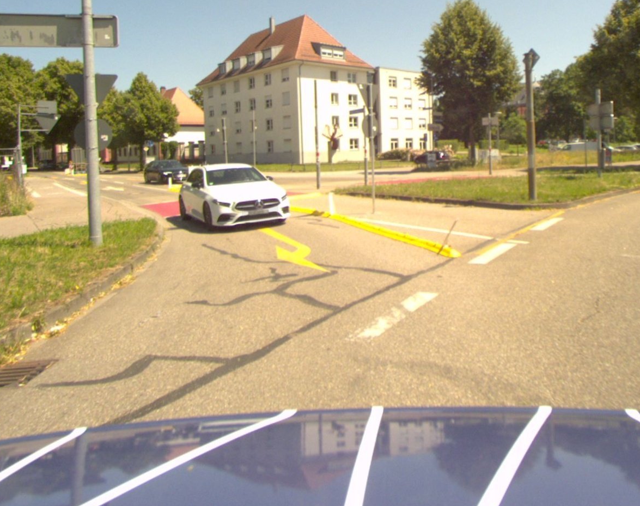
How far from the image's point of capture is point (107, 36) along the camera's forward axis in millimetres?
8323

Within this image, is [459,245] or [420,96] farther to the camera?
[420,96]

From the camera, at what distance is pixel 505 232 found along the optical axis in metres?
8.69

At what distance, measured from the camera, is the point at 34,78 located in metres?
75.0

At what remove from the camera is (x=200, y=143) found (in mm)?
77144

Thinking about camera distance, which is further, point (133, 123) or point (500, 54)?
point (133, 123)

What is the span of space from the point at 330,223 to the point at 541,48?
6.61 m

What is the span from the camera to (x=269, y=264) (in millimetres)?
8008

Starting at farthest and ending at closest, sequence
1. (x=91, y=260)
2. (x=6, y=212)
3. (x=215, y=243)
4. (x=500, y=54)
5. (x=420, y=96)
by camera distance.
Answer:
(x=420, y=96), (x=500, y=54), (x=6, y=212), (x=215, y=243), (x=91, y=260)

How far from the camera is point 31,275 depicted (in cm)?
752

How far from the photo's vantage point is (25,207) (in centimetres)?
1564

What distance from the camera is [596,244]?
23.4 ft

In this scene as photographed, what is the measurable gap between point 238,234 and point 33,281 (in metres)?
4.52

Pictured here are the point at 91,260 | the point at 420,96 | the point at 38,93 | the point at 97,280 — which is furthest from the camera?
the point at 38,93

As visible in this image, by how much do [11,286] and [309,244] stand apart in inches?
177

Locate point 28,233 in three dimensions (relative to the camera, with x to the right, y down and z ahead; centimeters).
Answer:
(-678, -56, 1276)

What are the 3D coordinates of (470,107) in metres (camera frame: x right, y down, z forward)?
(10.63, -10.11, 32.65)

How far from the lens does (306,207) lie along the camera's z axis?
49.6ft

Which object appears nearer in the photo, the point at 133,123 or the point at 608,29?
the point at 608,29

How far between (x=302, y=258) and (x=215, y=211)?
10.6 feet

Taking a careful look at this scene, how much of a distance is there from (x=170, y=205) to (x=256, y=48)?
54.9m

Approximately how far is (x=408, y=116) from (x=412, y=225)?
2232 inches

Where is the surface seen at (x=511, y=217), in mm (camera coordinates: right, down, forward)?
(4178, -759, 10356)
